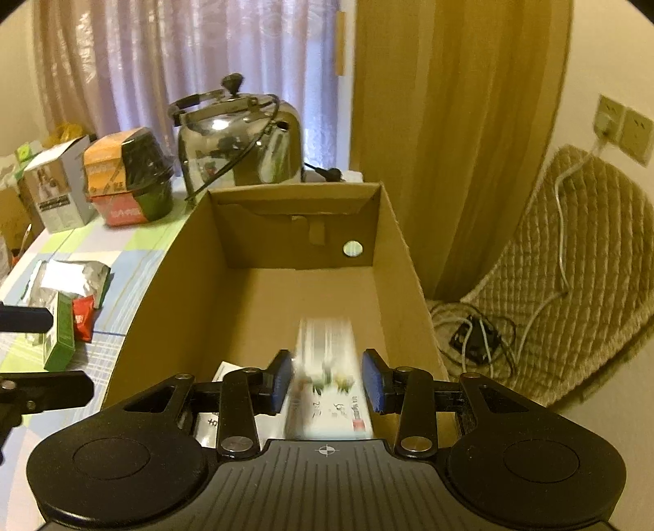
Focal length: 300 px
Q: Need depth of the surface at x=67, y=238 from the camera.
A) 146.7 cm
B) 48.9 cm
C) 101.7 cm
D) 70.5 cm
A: B)
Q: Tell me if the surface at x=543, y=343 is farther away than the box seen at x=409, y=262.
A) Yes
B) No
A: A)
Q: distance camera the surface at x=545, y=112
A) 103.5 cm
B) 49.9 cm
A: B)
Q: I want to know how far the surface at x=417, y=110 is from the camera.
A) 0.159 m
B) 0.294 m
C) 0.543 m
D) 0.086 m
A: C)
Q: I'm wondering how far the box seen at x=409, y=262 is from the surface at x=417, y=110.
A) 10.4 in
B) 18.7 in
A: B)
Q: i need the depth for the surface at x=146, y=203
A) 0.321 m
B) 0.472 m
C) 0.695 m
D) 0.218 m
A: B)
